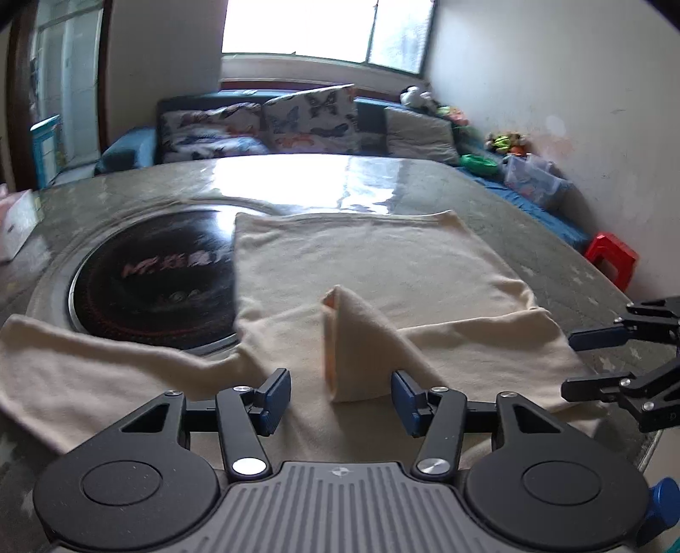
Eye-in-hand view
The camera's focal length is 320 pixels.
Say the depth of the point at <505, 120>. No need to be exact.
around 2.0 metres
Say the depth of the point at <599, 251>. No need to be exact.
around 1.3 metres
Say the depth of the point at <271, 82>. No need to be exact.
around 2.1 metres
Say the depth of the point at <116, 197>. No need to be exact.
around 0.3 metres
